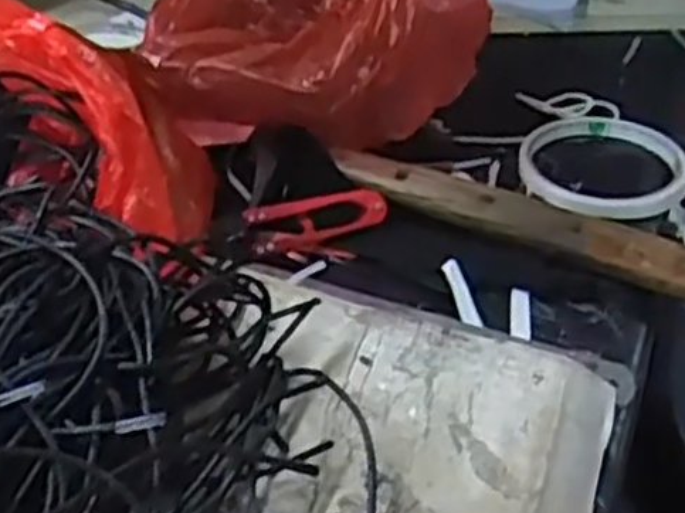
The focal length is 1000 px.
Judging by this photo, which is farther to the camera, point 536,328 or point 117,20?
point 117,20

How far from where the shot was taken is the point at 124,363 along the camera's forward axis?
31.7 centimetres

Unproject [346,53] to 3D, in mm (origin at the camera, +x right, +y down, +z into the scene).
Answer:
(2, -94, 457)

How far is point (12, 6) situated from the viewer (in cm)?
38.6

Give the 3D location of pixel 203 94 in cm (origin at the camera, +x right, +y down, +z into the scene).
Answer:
(-6.6, -7.8, 47.3)

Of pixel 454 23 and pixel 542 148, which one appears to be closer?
pixel 454 23

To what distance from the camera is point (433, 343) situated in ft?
1.288

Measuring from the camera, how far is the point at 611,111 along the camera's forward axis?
1.871ft

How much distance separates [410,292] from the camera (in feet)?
1.475

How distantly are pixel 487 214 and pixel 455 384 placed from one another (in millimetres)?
120

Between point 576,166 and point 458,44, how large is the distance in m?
0.098

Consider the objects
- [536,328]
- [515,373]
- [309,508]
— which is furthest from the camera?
[536,328]

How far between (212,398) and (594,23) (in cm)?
42.2

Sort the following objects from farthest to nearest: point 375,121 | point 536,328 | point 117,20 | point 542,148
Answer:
1. point 117,20
2. point 542,148
3. point 375,121
4. point 536,328

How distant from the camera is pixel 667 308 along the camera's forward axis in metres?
0.453

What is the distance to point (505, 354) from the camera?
389 mm

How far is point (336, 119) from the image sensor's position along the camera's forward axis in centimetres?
47.7

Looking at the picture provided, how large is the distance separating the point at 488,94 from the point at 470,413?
0.866 feet

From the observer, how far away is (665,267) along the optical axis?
1.475 feet

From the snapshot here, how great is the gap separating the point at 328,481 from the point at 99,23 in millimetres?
386

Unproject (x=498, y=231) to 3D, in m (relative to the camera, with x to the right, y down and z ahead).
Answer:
(0.073, -0.012, 0.469)

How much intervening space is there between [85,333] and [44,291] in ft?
0.096

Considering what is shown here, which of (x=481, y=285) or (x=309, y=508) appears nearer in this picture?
(x=309, y=508)
